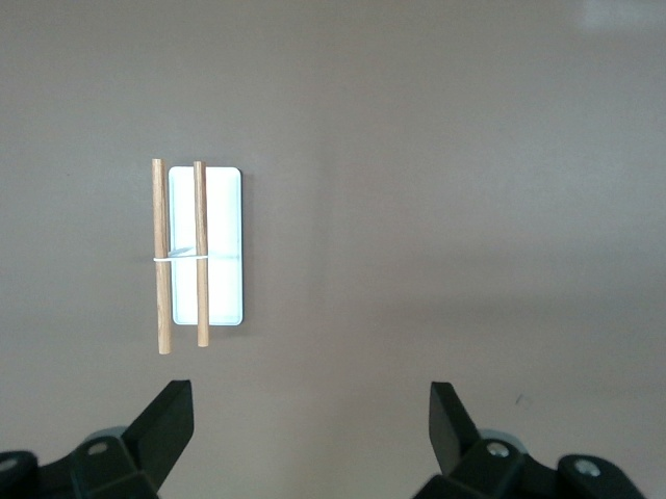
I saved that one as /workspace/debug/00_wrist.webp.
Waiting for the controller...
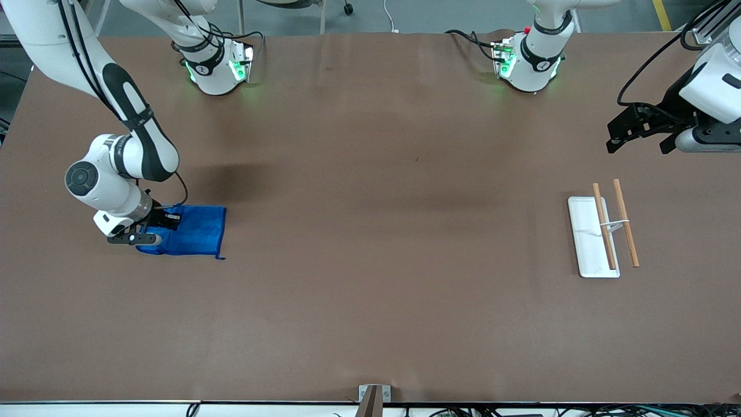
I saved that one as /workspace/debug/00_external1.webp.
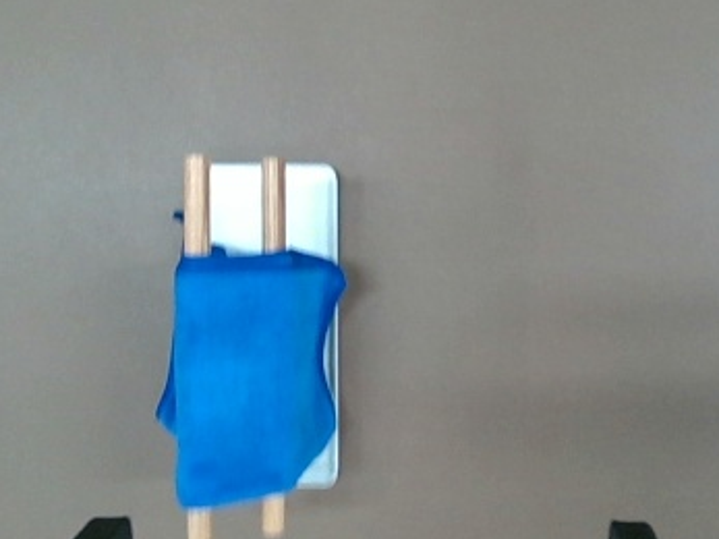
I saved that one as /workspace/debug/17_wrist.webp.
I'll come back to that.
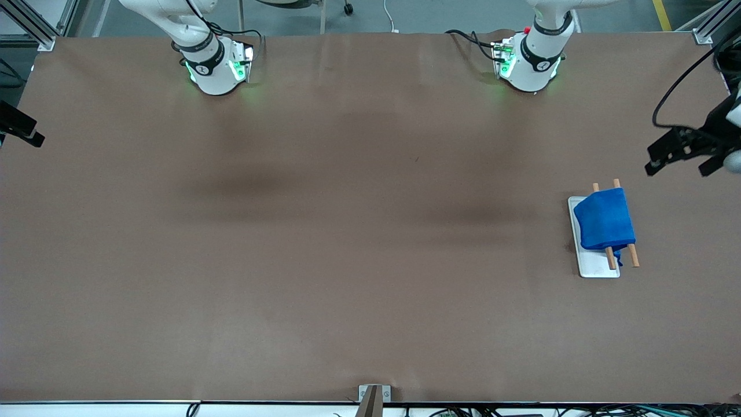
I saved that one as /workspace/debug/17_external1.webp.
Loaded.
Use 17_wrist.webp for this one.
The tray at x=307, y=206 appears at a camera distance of 60.6 cm.
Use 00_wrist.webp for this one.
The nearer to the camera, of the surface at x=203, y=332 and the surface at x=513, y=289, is the surface at x=203, y=332.
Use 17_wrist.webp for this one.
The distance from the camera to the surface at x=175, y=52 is 61.7 cm.
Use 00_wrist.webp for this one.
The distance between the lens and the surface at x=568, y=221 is 63.0 cm.
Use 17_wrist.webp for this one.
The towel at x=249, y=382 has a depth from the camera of 50.3 cm.
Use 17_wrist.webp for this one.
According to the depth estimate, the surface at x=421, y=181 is 60.8 cm from the camera.
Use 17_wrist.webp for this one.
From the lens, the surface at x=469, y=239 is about 60.7 cm away.
